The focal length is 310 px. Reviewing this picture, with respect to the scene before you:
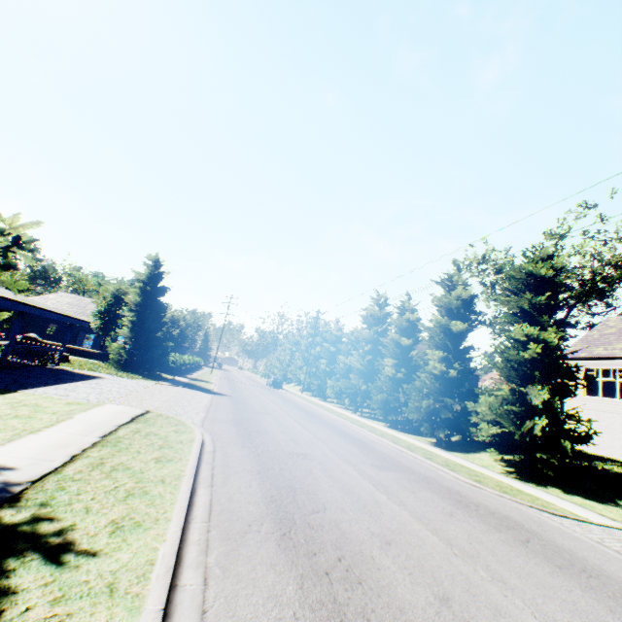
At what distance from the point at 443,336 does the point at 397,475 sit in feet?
39.0

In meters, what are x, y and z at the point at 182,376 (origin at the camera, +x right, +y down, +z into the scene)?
(-12.17, 6.20, 29.39)

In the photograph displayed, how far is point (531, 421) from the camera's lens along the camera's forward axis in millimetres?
12859

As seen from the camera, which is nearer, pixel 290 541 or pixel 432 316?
pixel 290 541

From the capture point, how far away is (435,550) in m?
5.11

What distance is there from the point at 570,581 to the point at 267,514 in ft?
16.4

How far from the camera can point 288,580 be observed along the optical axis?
3625 mm

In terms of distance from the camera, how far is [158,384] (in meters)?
20.1

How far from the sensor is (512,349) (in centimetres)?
1446

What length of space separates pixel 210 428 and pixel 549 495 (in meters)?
12.0

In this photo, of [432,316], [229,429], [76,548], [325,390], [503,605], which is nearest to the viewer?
[76,548]

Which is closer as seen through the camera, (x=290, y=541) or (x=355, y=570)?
(x=355, y=570)

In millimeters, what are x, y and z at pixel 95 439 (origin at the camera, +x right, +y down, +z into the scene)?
(-4680, 2800, 6762)

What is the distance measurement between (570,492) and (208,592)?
1447cm

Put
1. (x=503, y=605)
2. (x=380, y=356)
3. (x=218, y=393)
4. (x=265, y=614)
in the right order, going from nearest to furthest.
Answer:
(x=265, y=614) → (x=503, y=605) → (x=218, y=393) → (x=380, y=356)

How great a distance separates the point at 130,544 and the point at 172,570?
654 millimetres

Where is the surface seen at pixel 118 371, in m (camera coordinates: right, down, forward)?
(-13.24, 4.17, 21.34)

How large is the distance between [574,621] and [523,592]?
0.56 m

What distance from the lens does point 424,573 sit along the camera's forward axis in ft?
14.3

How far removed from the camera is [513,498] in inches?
367

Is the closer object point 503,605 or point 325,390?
point 503,605

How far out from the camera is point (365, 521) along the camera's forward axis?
18.7 feet

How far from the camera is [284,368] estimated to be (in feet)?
206
